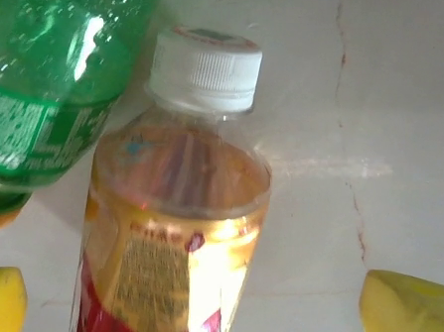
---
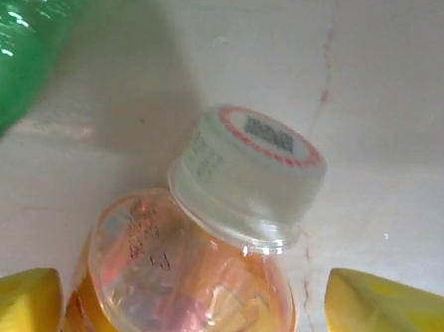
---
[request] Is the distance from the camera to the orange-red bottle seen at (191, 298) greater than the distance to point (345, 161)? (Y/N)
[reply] N
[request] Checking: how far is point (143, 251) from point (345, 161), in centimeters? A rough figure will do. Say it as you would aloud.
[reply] Seven centimetres
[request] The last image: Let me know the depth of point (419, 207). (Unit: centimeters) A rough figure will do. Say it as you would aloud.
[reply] Thirteen centimetres
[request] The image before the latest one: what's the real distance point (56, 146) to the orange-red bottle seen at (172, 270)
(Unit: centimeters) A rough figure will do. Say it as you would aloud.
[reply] Five centimetres
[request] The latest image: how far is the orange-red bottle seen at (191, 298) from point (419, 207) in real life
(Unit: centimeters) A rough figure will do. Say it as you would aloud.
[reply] Eight centimetres
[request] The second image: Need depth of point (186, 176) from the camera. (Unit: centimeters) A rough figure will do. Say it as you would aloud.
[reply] Eight centimetres
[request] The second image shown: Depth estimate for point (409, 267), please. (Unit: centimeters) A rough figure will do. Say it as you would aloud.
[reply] Fourteen centimetres
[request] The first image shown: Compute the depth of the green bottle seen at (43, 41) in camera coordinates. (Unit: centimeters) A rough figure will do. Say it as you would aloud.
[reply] Nine centimetres
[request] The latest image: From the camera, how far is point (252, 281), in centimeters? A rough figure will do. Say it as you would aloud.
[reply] Nine centimetres
